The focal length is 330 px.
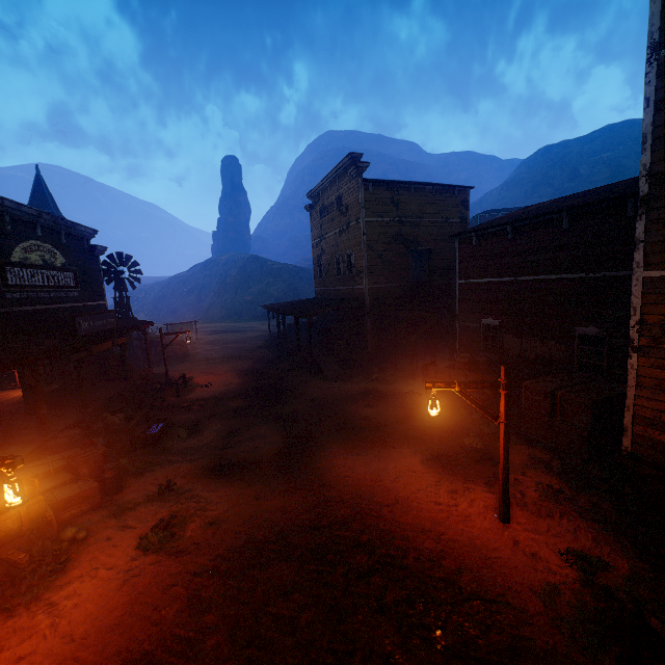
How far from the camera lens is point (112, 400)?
48.7 ft

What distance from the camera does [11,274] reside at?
12156mm

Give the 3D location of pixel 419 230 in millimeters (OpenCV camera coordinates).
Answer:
(5557, -6555, 21297)

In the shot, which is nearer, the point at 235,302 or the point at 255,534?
the point at 255,534

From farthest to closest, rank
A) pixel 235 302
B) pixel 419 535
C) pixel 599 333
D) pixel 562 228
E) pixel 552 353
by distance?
pixel 235 302 > pixel 552 353 > pixel 562 228 > pixel 599 333 > pixel 419 535

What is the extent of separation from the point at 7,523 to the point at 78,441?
5589 millimetres

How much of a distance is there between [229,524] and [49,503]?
424 cm

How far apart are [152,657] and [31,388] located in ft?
30.1

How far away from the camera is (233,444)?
37.7 feet

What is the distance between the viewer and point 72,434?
1073cm

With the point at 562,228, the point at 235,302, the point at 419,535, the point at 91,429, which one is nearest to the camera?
the point at 419,535

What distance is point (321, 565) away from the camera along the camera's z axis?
20.5 feet

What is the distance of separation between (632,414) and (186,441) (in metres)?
12.8

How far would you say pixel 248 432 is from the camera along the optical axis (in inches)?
484

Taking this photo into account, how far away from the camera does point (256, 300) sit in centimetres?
6297

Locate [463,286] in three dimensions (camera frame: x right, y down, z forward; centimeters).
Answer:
(609, -214, 1540)

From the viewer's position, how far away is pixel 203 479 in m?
9.39

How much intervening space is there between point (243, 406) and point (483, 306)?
1152 centimetres

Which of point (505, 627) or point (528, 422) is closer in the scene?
point (505, 627)

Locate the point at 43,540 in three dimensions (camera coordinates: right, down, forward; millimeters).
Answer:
(-6327, 4555, 7270)

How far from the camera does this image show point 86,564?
6.61m

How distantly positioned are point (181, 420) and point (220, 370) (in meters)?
8.69

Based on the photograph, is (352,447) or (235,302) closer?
(352,447)
